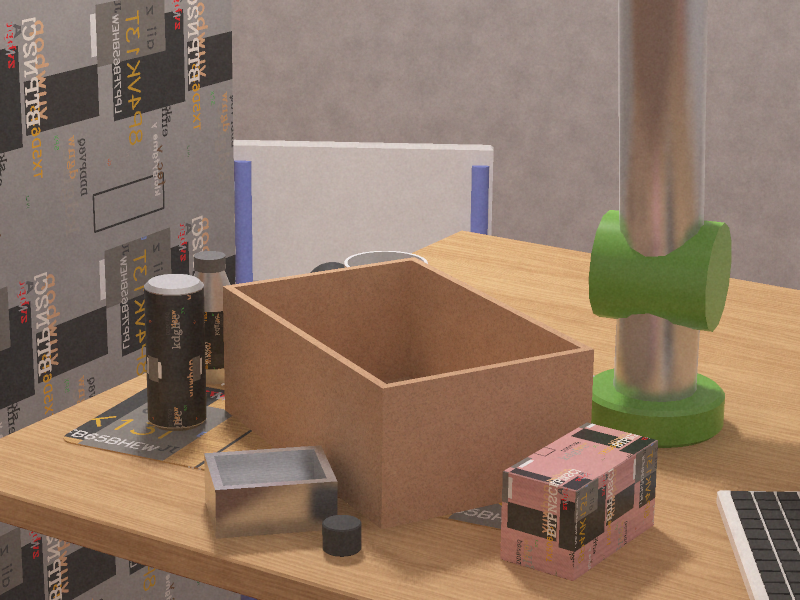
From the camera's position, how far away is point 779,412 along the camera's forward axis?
185.4 centimetres

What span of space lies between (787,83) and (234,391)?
3018 mm

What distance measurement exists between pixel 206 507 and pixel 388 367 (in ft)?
1.081

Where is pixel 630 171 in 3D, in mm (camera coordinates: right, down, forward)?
(198, -110, 1707)

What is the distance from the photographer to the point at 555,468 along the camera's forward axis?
1527 mm

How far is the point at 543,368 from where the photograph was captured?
1629 mm

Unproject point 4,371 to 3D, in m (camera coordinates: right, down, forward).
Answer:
(-0.456, 0.082, 2.295)

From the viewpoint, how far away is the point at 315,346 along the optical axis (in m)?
1.651

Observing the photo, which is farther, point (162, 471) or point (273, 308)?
point (273, 308)

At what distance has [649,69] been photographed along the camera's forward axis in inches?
65.12

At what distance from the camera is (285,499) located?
1574mm

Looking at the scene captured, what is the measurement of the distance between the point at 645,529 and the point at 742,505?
0.082 m

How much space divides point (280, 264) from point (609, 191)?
1.616 m

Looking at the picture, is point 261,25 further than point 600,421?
Yes

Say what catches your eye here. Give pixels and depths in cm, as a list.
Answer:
- box [578, 500]: 149.0 cm
- can [175, 352]: 176.2 cm

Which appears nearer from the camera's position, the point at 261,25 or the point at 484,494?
the point at 484,494

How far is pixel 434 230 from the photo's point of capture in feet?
10.515

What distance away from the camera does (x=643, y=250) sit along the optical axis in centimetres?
173.1
